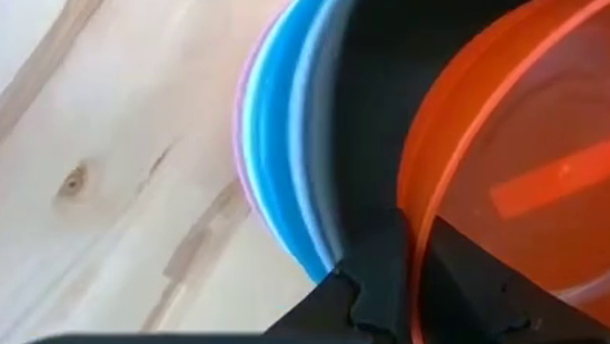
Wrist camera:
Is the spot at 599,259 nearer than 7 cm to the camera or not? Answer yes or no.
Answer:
no
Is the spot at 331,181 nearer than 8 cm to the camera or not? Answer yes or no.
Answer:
no
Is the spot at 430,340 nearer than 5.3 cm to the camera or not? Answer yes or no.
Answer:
no
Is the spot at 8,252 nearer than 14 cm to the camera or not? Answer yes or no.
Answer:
no
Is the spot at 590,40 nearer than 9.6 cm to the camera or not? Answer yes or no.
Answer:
no
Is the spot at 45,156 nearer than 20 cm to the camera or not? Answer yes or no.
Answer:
no
